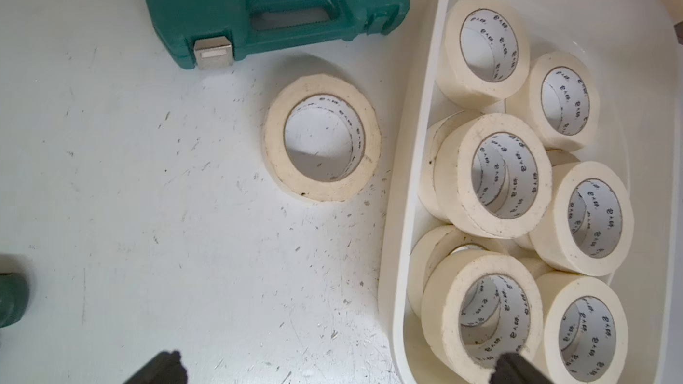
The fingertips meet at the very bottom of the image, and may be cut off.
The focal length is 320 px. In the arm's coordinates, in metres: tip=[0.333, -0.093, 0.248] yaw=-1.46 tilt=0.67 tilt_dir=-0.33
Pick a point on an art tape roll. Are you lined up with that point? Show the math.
Art tape roll: pixel (481, 304)
Where the gripper would land if lowered vertically: (264, 272)
Error right in the image: about 0.233 m
Error up in the image: about -0.040 m
Image right, in the arm's axes = (cos(yaw), sin(yaw)) = (cos(-1.46), sin(-1.46)) = (0.111, -0.994)
Image up, in the arm's axes = (-sin(yaw), cos(yaw)) = (0.994, 0.111)
Move = error right * image right + error up * image up = 0.233 * (0.111, -0.994) + (-0.040) * (0.994, 0.111) = (-0.014, -0.236) m
Target = tip + move = (0.333, -0.093) + (-0.014, -0.236) = (0.319, -0.329) m
Length of the move = sqrt((-0.014)^2 + (-0.236)^2) = 0.236 m
Lined up (within 0.02 m)? 0.236 >= 0.02, so no
